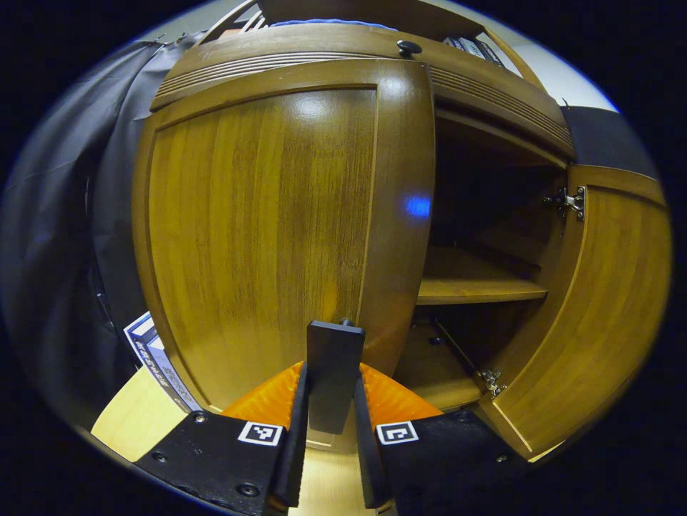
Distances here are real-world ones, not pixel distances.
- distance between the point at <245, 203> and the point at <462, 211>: 18.9 inches
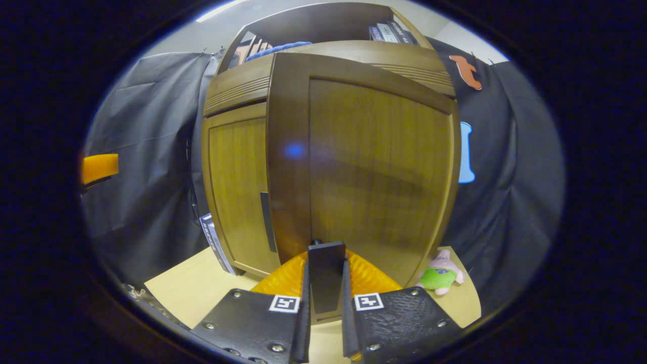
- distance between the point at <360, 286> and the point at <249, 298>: 2.7 inches
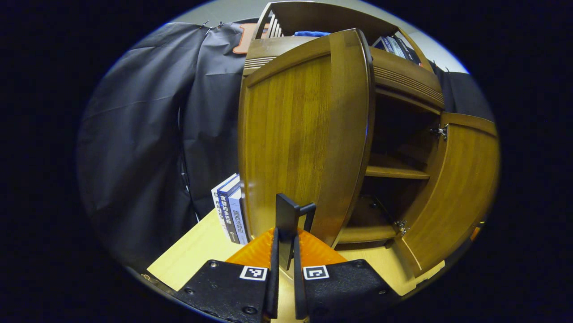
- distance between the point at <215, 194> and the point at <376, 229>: 22.0 inches
